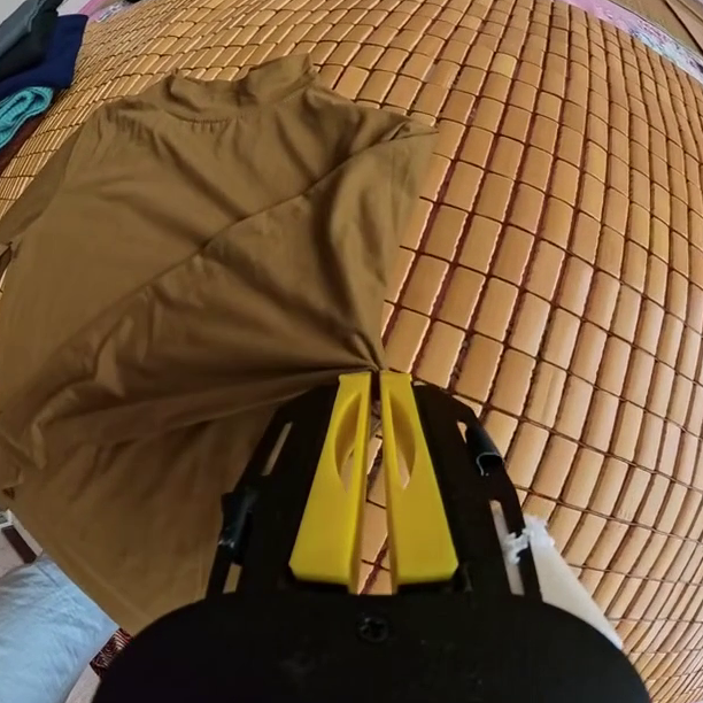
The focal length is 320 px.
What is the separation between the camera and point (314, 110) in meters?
0.247

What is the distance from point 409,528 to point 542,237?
0.785ft

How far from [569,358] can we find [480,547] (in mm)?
198

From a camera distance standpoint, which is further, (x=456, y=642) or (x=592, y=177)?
(x=592, y=177)

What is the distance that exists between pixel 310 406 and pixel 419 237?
175mm

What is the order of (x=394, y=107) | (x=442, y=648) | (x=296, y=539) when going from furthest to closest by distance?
(x=394, y=107) → (x=296, y=539) → (x=442, y=648)

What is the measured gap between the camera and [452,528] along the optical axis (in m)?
0.061

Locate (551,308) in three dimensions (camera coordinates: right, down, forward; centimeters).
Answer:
(14.8, -3.4, 20.8)

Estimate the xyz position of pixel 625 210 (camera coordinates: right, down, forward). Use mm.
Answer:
(238, -131, 204)

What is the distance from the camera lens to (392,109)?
9.43 inches

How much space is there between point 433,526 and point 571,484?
0.198 meters

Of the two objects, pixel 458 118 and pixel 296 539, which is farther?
pixel 458 118

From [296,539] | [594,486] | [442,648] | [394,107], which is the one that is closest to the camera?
[442,648]

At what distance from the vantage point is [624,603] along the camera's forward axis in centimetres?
15.9

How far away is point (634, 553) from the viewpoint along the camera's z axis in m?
0.166

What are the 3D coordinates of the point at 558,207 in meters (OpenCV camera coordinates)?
(0.165, -0.120, 0.212)

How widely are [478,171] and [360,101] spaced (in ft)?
0.415

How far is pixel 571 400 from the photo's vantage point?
0.196 meters

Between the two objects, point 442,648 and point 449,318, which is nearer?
point 442,648

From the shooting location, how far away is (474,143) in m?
0.229

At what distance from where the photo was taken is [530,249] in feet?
0.701

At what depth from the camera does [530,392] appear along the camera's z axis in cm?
20.2

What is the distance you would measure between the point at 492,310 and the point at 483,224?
6.8 cm
